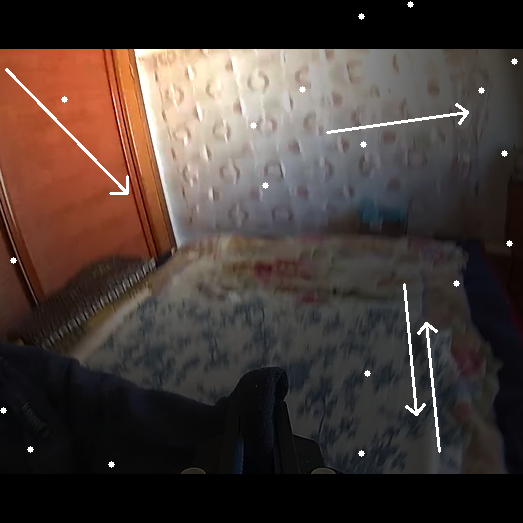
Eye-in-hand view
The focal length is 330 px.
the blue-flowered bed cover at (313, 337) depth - 1.6 ft
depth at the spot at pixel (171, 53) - 6.7 ft
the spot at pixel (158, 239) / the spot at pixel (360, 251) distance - 3.1 ft
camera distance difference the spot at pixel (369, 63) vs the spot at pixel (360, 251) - 1.0 ft
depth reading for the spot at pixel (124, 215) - 4.6 ft
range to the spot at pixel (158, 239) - 5.2 ft
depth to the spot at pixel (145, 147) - 7.4 ft
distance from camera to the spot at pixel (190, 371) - 1.5 ft
